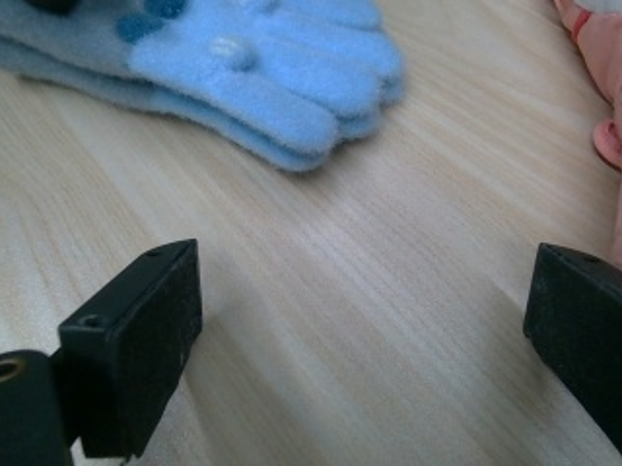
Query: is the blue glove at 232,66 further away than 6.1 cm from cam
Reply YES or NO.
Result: YES
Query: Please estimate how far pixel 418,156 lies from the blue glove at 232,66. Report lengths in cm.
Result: Estimated: 6.0 cm.
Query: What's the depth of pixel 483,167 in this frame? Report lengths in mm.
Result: Close to 124 mm.
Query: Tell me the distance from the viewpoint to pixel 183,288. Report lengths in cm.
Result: 8.1 cm, roughly.
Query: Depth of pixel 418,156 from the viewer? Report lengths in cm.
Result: Pixel 418,156 sits about 12.7 cm away.
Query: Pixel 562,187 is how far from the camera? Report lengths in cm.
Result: Close to 12.0 cm.
